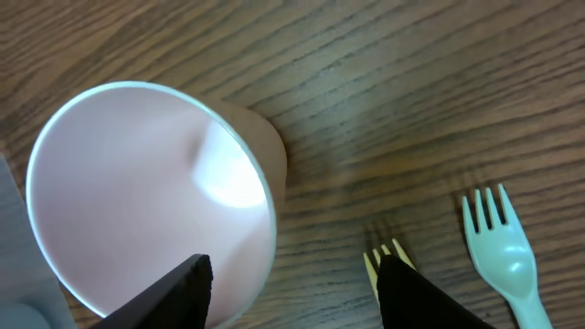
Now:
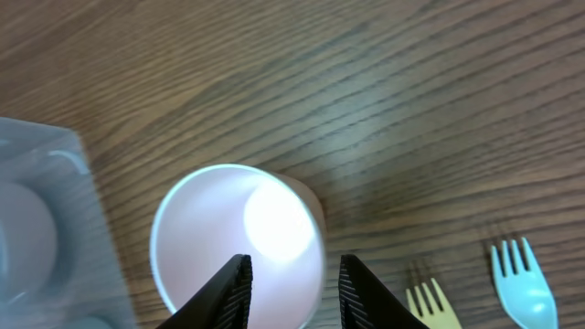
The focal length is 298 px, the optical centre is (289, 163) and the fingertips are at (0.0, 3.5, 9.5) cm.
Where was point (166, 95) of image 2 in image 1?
[78, 38]
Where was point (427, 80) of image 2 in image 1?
out of view
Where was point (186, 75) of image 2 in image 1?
[99, 11]
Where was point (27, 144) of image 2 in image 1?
out of view
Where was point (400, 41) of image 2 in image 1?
out of view
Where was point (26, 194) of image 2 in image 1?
out of view
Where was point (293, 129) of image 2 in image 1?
[227, 71]
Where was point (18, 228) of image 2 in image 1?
out of view
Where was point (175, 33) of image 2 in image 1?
out of view
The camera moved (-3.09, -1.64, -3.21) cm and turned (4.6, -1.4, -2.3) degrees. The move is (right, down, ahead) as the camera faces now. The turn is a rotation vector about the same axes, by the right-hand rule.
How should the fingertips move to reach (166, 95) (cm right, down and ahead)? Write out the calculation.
Same point in image 1: (78, 38)
Lens distortion: small
Corrected for the turn = (78, 38) rotated by (-4.6, 1.4, 2.3) degrees = (99, 59)
Shift in x = 99 − 166 = -67 px
Pixels from centre = 99 − 289 = -190 px
Depth = (focal length × move right − pixels from centre × move ahead) / shift = (298 × (-3.09) − (-190) × (-3.21)) / (-67) = (-920.82 − 609.9) / (-67) = -1530.72 / (-67) = 22.8 cm
Right of the camera = (x − centre x) × depth / focal length = (166 − 289) × 22.8 / 298 = -9.4 cm
Down from the camera = (y − centre y) × depth / focal length = (95 − 163) × 22.8 / 298 = -5.2 cm
From the fingertips = (right, down, depth) − fingertips = (-9.4, -5.2, 22.8) − (0.0, 3.5, 9.5) = (-9.4, -8.7, 13.3) cm
Between the fingers? no
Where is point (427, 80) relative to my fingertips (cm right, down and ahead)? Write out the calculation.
Same point in image 1: out of view, so can't triangulate
Depth by eye ≈ 18.1 cm
Right of the camera = (x − centre x) × depth / focal length = (427 − 289) × 18.1 / 298 = 8.4 cm
Down from the camera = (y − centre y) × depth / focal length = (80 − 163) × 18.1 / 298 = -5.0 cm
From the fingertips = (right, down, depth) − fingertips = (8.4, -5.0, 18.1) − (0.0, 3.5, 9.5) = (8.4, -8.5, 8.6) cm
Between the fingers? no
